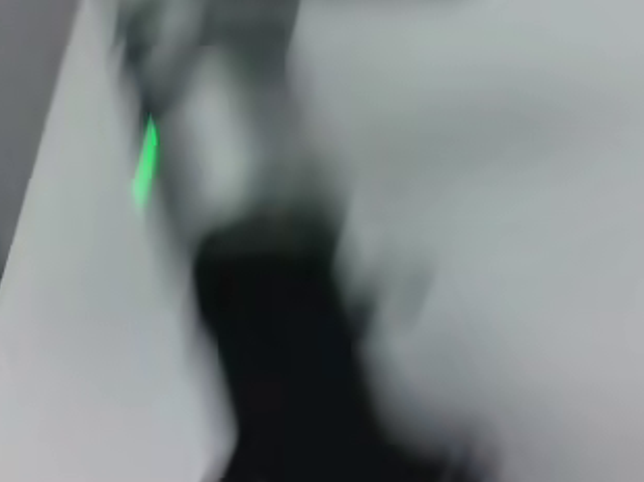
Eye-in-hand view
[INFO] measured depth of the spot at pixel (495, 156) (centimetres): 63
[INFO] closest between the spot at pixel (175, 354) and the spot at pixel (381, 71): spot at pixel (175, 354)
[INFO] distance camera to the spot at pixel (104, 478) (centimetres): 53
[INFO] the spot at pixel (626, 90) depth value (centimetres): 66
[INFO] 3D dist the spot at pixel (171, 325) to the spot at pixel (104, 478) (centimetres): 8
